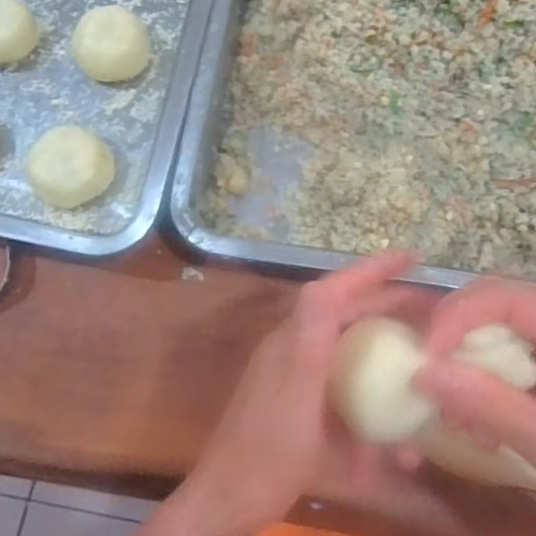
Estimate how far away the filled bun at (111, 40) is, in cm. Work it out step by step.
Opposite edges: (71, 45), (150, 45)
True span ≈ 5.8 cm
Span in the image = 150 − 71 = 79 px
Focal length ≈ 570 px
Depth = focal length × true span ÷ span in the image = 570 × 5.8 ÷ 79 = 41.8 cm
